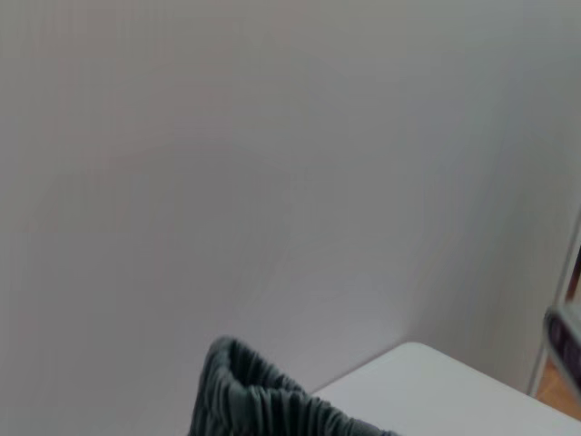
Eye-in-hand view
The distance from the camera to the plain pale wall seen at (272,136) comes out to 49.0 cm.
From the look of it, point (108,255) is 41.3 cm from the camera.
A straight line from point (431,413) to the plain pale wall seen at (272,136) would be 40.8 cm long.
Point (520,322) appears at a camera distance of 113.4 cm.
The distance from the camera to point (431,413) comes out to 67.7 cm.
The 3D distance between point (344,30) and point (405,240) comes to 30.1 cm.
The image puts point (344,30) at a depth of 51.0 cm.
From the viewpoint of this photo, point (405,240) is 71.2 cm away.
